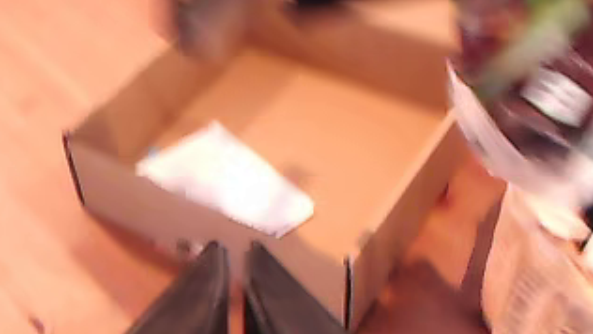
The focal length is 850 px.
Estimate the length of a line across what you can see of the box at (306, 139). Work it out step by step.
True size: about 20.5 cm
Edge pixels: (154, 58), (432, 206)
Size in pixels = sqrt((432 - 154)^2 + (206 - 58)^2) = 315 px
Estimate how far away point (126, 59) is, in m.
0.680
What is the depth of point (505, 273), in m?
0.398
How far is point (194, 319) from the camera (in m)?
0.103
